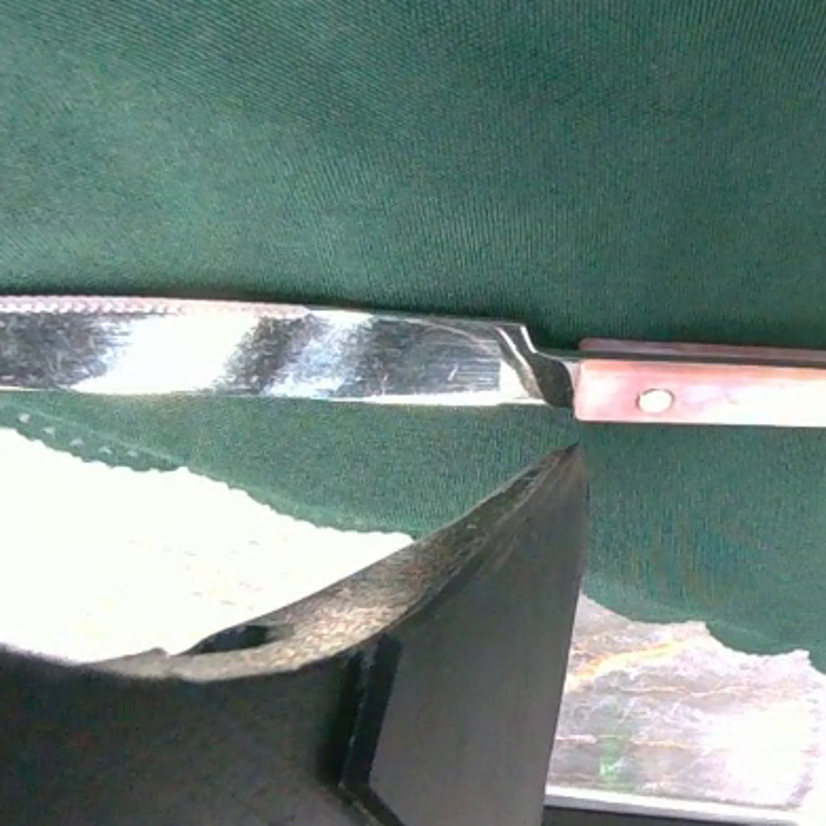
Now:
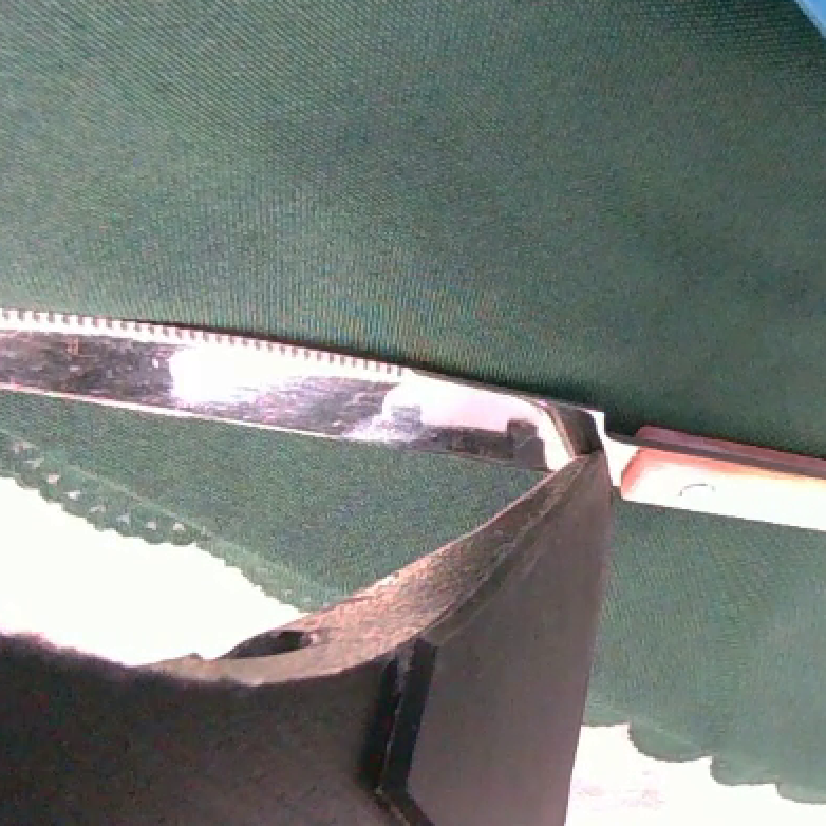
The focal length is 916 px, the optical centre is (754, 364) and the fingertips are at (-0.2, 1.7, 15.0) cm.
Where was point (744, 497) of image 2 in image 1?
[713, 399]
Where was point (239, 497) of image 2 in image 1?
[197, 430]
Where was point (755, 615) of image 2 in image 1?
[798, 497]
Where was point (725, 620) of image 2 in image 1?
[766, 503]
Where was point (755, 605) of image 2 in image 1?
[794, 486]
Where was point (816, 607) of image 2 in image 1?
out of view
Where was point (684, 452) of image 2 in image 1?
[636, 359]
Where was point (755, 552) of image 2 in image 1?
[771, 436]
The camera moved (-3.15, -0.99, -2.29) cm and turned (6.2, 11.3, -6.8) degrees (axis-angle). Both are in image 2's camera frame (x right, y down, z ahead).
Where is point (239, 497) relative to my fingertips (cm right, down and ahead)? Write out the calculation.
In image 1: (197, 430)
Lens distortion: small
With the camera's turn undone = (197, 430) rotated by (-6.2, -11.3, 6.8) degrees = (-108, 459)
Parallax in x = -108 − 239 = -347 px
Pixels from centre = -108 − 754 = -862 px
Depth = (focal length × move right − pixels from centre × move ahead) ÷ parallax = (916 × (-3.15) − (-862) × (-2.29)) ÷ (-347) = (-2885.4 − 1973.98) ÷ (-347) = -4859.38 ÷ (-347) = 14.0 cm
Right of the camera = (x − centre x) × depth ÷ focal length = (239 − 754) × 14.0 ÷ 916 = -7.9 cm
Down from the camera = (y − centre y) × depth ÷ focal length = (497 − 364) × 14.0 ÷ 916 = 2.0 cm
From the fingertips = (right, down, depth) − fingertips = (-7.9, 2.0, 14.0) − (-0.2, 1.7, 15.0) = (-7.7, 0.3, -1.0) cm
Between the fingers? no
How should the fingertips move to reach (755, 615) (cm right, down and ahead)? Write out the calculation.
In image 1: (798, 497)
Lens distortion: small
With the camera's turn undone = (798, 497) rotated by (-6.2, -11.3, 6.8) degrees = (593, 596)
Parallax in x = 593 − 755 = -162 px
Pixels from centre = 593 − 754 = -161 px
Depth = (focal length × move right − pixels from centre × move ahead) ÷ parallax = (916 × (-3.15) − (-161) × (-2.29)) ÷ (-162) = (-2885.4 − 368.69) ÷ (-162) = -3254.09 ÷ (-162) = 20.1 cm
Right of the camera = (x − centre x) × depth ÷ focal length = (755 − 754) × 20.1 ÷ 916 = 0.0 cm
Down from the camera = (y − centre y) × depth ÷ focal length = (615 − 364) × 20.1 ÷ 916 = 5.5 cm
From the fingertips = (right, down, depth) − fingertips = (0.0, 5.5, 20.1) − (-0.2, 1.7, 15.0) = (0.2, 3.8, 5.1) cm
Between the fingers? no
